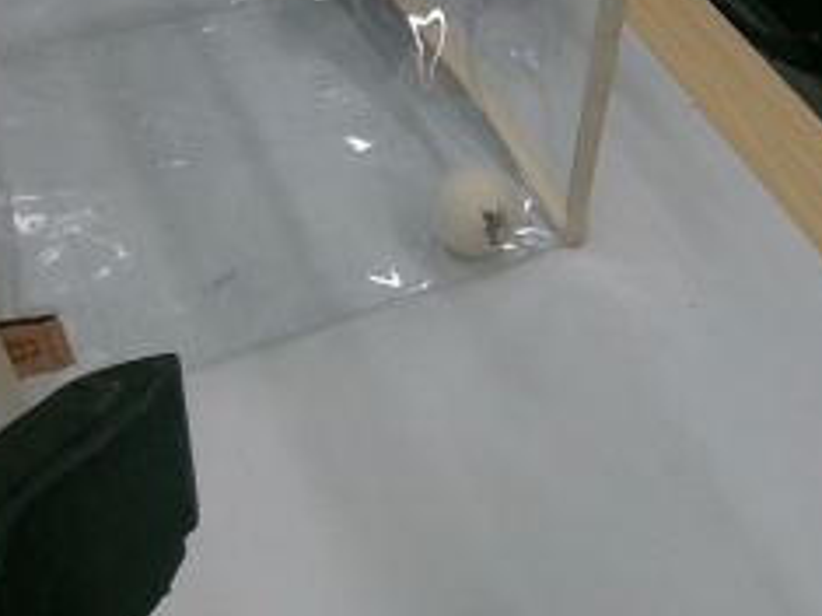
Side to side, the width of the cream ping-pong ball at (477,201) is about 4 centimetres.
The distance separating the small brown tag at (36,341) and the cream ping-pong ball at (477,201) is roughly 18 centimetres.
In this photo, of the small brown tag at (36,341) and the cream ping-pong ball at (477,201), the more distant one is the cream ping-pong ball.
